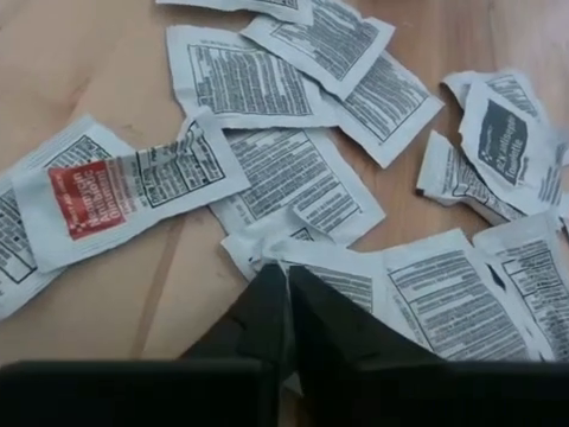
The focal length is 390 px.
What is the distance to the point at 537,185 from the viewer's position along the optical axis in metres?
0.167

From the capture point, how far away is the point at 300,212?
4.76 inches

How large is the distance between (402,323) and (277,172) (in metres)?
0.059

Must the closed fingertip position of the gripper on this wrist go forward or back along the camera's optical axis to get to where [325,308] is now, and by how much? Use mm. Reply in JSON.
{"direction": "back", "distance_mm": 32}

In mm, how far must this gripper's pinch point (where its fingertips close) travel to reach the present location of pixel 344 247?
23

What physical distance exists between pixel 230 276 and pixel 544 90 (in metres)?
0.192

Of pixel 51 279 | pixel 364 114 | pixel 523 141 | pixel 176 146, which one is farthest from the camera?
pixel 523 141

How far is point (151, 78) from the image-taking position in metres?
0.123

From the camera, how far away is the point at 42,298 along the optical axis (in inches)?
3.46

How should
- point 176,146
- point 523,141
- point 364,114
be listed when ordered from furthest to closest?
point 523,141 → point 364,114 → point 176,146

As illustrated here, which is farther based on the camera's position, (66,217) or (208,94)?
(208,94)

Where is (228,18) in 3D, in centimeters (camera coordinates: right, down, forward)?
(-2.2, -7.5, 14.5)

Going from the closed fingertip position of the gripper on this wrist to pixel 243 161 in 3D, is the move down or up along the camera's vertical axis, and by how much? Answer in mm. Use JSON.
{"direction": "up", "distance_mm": 35}

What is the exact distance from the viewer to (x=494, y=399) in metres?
0.037

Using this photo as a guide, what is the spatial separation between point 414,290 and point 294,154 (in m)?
0.057

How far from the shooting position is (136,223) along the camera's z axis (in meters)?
0.103

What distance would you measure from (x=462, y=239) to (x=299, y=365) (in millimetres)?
80

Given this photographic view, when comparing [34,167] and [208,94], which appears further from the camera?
[208,94]

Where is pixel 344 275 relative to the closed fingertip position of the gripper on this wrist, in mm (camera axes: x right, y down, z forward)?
(18, 0, 6)

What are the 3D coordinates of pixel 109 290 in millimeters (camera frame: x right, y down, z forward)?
(-45, 20, 94)

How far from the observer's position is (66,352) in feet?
0.281

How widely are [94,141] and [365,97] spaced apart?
10.0cm

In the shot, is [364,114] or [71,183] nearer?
[71,183]

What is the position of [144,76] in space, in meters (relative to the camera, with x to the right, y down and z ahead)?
(-0.046, -0.045, 0.122)

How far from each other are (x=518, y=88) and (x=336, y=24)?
9.6 cm

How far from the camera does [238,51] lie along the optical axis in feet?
0.448

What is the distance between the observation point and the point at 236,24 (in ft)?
0.477
